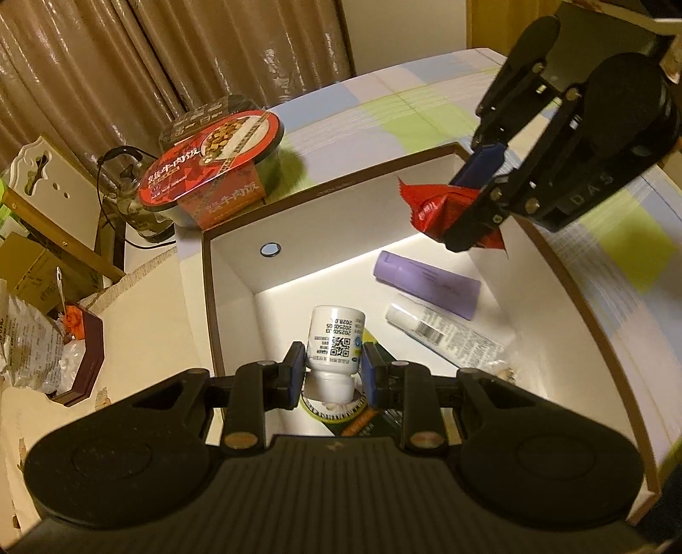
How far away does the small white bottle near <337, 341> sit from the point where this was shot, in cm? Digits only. 13.6
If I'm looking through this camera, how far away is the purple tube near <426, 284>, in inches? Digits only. 12.2
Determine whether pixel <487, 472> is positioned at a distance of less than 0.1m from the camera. yes
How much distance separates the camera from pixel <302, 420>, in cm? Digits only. 26.2
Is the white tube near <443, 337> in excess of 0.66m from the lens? no
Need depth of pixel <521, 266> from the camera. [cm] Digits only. 22.7
